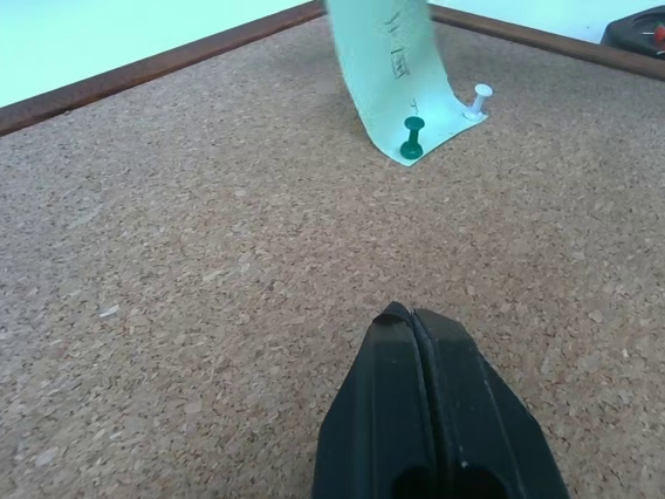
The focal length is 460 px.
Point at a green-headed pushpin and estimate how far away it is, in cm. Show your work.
Location: (412, 151)
Opposite edges: (411, 158), (413, 116)
Apparent size = √((413 − 411)² + (158 − 116)²) = 42 px
Real size ≈ 1.4 cm
Distance from the camera = focal length × real size / apparent size = 460 × 1.4 / 42 = 15.3 cm
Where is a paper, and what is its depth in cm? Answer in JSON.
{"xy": [389, 57], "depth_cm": 16.2}
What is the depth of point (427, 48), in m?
0.17
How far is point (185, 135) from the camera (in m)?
0.17
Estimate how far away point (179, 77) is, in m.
0.20
